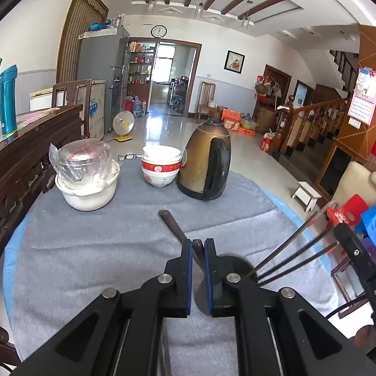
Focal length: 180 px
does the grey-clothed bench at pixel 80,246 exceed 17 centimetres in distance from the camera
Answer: yes
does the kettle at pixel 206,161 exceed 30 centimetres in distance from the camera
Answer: yes
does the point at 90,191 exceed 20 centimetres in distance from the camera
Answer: yes
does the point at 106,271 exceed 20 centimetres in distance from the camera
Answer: yes
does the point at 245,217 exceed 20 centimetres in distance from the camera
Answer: yes
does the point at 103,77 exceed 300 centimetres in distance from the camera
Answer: no
